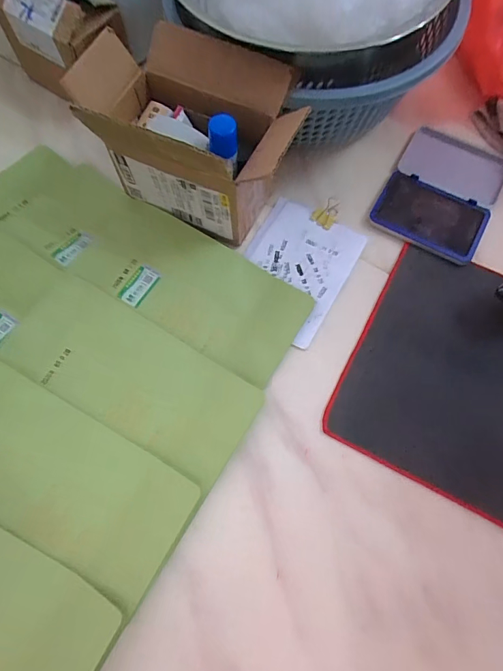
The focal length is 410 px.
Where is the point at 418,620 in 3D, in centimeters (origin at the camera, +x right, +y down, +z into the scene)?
(14.2, 24.2, 35.1)

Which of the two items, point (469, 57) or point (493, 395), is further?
point (469, 57)

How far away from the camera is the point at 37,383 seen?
0.378 m

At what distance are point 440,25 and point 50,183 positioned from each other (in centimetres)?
46.6

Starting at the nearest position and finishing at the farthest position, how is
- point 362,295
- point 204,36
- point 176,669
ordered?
point 176,669 < point 204,36 < point 362,295

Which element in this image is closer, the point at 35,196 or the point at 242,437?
the point at 242,437

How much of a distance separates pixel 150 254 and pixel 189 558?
0.294 meters

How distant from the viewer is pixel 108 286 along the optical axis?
16.49 inches

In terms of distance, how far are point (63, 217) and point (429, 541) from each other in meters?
0.491

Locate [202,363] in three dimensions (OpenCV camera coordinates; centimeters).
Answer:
(-4.8, 2.8, 40.5)

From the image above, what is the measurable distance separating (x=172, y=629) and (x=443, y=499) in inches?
10.28

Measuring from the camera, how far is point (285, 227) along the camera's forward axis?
1.550ft

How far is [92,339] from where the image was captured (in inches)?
15.61

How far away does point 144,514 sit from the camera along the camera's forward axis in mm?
358

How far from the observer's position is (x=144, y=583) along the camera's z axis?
34.1 centimetres

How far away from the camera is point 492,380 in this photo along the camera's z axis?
16.50 inches

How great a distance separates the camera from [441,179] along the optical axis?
0.505 meters

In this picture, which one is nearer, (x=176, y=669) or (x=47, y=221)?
(x=176, y=669)

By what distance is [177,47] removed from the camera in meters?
0.405

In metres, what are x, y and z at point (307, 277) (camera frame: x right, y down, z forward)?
(0.060, -0.063, 0.451)

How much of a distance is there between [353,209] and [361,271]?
0.128m

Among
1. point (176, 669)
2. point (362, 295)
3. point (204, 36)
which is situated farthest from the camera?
point (362, 295)

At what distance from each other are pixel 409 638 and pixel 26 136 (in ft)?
2.202
